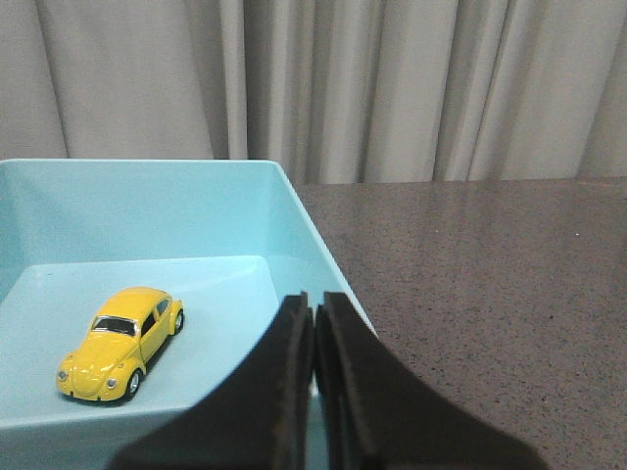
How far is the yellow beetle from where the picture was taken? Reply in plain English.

About 282 millimetres from the camera.

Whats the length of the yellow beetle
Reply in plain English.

It's about 84 millimetres long.

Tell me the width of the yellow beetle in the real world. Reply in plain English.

It's about 42 millimetres across.

